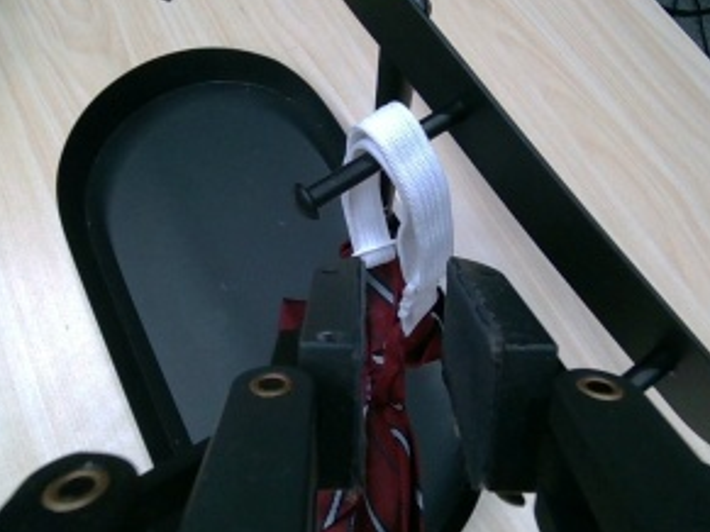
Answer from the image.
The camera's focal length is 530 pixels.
Looking through the camera, the spot at 301,57 is about 34 centimetres away.
The camera's distance to the spot at 430,215 comes out to 11 centimetres.
Looking through the camera, the spot at 440,206 is about 11 centimetres away.
For the spot at 672,67 versus the spot at 32,379, the deeper object is the spot at 672,67.
From the viewpoint of this photo, the spot at 335,54 is 35 centimetres away.
The estimated depth of the spot at 269,162 from the camera is 31 centimetres.
